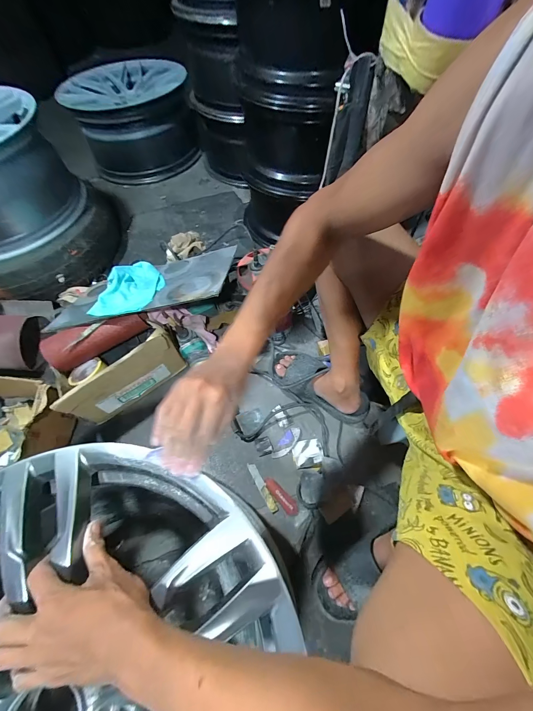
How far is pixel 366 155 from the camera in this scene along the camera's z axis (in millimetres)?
298

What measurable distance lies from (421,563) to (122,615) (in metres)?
0.279

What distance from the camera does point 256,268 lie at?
2.821 ft

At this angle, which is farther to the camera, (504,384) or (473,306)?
(473,306)

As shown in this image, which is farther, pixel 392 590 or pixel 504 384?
pixel 392 590

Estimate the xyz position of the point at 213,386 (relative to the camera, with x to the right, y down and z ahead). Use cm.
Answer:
(-6.1, 3.5, 32.4)

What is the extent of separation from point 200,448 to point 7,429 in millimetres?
685

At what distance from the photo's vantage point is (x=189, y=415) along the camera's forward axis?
1.025 ft

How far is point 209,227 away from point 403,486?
1103 mm

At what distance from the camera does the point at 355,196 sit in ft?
1.001

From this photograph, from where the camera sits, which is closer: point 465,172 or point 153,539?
point 465,172

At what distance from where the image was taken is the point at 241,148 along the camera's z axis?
1.105 meters

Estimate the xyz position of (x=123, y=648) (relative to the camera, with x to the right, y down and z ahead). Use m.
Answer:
(-0.117, 0.240, 0.231)

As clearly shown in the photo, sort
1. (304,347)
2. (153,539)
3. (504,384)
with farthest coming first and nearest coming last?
(304,347), (153,539), (504,384)

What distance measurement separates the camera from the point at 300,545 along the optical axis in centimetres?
57.9

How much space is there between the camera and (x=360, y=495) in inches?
24.68

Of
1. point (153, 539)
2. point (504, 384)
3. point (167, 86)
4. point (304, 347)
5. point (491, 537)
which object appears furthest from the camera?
point (167, 86)

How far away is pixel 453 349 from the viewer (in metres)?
0.297

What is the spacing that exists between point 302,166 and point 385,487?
0.865 m

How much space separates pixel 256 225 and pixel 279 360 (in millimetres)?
605

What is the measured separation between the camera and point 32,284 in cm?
86.5

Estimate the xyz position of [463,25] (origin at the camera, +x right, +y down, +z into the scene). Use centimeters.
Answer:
(20.1, -33.6, 28.7)

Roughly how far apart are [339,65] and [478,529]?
848mm
